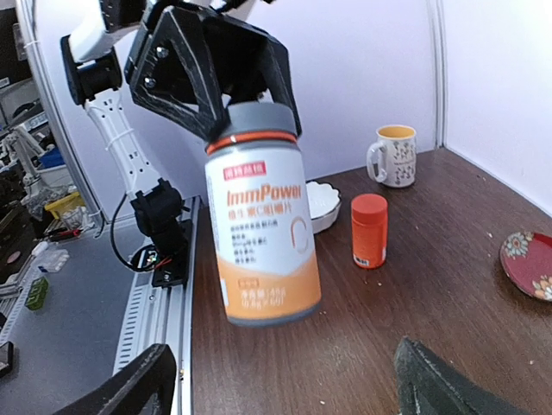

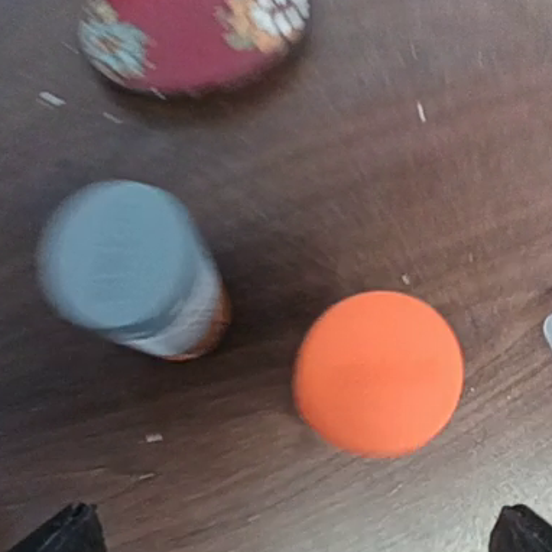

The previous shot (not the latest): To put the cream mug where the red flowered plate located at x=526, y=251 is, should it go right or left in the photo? Right.
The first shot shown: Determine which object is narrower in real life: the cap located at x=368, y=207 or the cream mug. The cap.
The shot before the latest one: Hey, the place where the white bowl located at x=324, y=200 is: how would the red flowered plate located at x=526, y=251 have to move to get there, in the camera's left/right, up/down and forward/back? Left 32.7 cm, up 8.5 cm, forward 18.9 cm.
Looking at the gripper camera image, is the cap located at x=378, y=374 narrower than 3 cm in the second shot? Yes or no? No.
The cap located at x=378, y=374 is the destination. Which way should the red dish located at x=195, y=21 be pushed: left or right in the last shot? Right.
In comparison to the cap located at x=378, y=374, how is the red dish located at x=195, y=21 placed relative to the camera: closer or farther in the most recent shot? Farther.
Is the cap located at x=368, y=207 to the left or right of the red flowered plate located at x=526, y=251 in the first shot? Left.
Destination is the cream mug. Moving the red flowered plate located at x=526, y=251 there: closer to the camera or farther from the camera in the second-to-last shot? Farther.
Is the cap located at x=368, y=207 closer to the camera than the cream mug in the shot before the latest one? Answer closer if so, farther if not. Closer.
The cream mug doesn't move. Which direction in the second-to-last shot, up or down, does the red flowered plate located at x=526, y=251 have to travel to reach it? Up.
